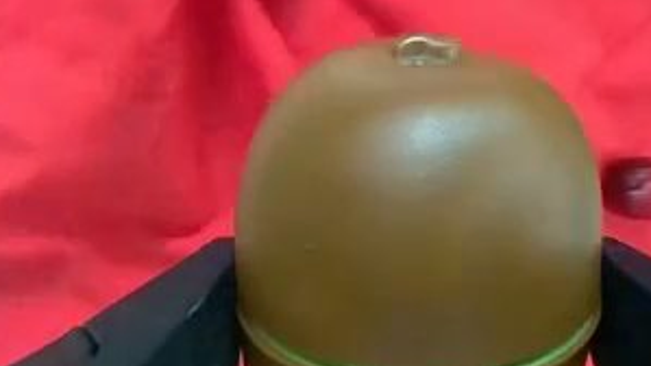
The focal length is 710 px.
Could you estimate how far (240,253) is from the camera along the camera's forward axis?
94 millimetres

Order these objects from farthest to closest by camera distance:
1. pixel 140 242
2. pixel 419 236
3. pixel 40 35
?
1. pixel 140 242
2. pixel 40 35
3. pixel 419 236

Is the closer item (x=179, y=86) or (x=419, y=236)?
(x=419, y=236)

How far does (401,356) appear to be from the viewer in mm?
82

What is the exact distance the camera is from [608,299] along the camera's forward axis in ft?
0.313

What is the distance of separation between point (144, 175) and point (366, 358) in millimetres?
119

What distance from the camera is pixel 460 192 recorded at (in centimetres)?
7.9

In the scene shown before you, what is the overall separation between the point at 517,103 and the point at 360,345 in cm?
3.5

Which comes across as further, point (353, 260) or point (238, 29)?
point (238, 29)

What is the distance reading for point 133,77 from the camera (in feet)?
0.562

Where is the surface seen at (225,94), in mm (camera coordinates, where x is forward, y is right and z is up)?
(193, -27, 24)

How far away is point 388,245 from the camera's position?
0.080 m

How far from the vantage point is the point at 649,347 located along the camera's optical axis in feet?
0.279

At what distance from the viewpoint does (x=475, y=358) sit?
8.2cm

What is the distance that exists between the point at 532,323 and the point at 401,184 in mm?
23

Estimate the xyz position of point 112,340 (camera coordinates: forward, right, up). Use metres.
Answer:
(0.073, -0.021, -0.016)

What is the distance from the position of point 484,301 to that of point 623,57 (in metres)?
0.172

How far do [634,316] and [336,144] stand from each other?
0.044m

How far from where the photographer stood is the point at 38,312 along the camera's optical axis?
207 mm

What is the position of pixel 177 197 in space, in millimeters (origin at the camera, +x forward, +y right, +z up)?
(197, -40, -4)

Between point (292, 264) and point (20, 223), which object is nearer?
point (292, 264)

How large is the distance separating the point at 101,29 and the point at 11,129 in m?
0.037

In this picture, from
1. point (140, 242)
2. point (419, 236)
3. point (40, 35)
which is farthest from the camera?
point (140, 242)
